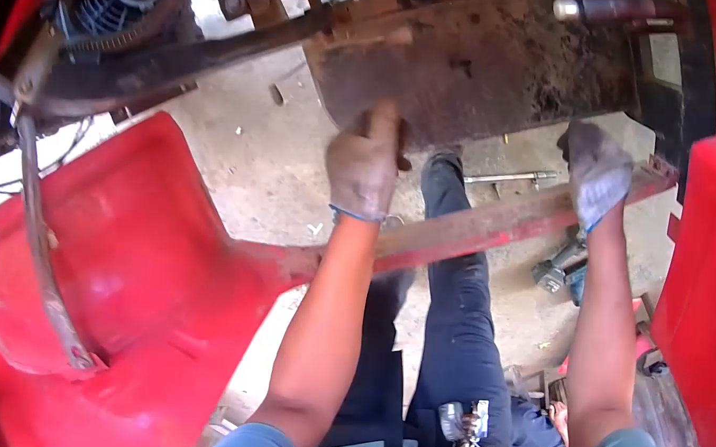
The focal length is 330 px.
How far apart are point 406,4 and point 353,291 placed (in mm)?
453

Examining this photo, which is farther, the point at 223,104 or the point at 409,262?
the point at 223,104

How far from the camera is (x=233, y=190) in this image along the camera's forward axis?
1074mm

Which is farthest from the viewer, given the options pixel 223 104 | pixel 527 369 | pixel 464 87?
pixel 527 369

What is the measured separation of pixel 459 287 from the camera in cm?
55.8

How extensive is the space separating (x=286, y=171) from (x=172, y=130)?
1.768 ft

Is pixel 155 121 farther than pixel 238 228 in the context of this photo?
No

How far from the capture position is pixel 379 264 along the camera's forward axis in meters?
0.491

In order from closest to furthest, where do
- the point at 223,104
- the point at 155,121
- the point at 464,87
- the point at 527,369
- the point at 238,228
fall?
the point at 155,121 → the point at 464,87 → the point at 223,104 → the point at 238,228 → the point at 527,369

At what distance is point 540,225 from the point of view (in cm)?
42.4

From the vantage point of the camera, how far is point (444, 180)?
776 mm

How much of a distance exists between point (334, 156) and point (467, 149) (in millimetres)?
675

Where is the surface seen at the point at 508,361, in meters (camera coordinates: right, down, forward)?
(0.725, 0.693, 1.369)

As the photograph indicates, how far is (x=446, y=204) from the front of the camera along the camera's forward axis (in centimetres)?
75.9

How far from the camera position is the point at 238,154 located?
981 mm

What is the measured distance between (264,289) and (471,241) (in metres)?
0.337

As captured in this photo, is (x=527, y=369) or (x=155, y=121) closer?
(x=155, y=121)

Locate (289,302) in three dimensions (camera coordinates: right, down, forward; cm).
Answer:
(-9.7, 11.4, 45.0)

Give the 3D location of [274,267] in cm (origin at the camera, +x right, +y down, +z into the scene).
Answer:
(-14.7, 8.0, 55.8)

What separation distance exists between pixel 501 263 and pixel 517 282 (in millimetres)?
135

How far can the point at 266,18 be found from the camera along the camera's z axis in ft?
1.532

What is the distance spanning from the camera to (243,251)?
1.892 ft

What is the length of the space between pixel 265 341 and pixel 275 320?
1.40 inches
